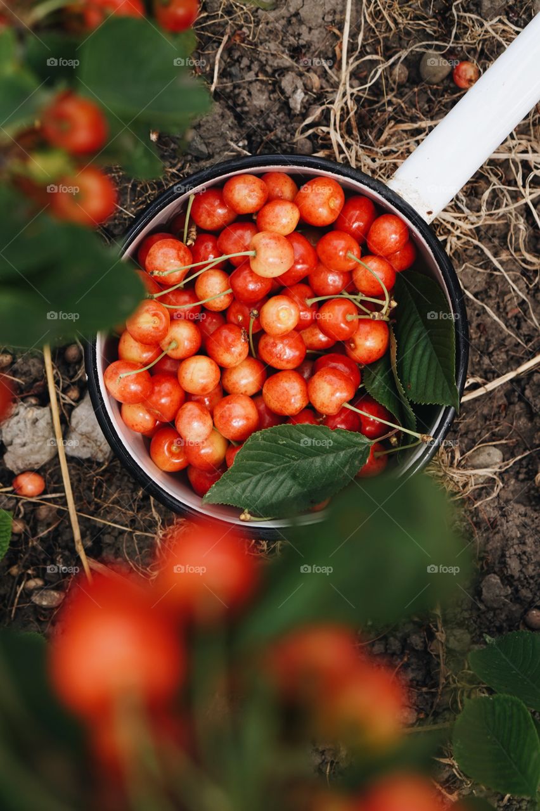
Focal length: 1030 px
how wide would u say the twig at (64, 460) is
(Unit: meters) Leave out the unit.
0.003

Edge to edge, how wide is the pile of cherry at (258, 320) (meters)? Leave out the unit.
0.153

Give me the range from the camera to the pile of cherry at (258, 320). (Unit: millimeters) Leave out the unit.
502

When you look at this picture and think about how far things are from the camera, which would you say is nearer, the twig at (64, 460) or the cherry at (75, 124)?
cherry

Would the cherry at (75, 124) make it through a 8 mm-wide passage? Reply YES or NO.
NO

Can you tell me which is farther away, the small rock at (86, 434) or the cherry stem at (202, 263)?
small rock

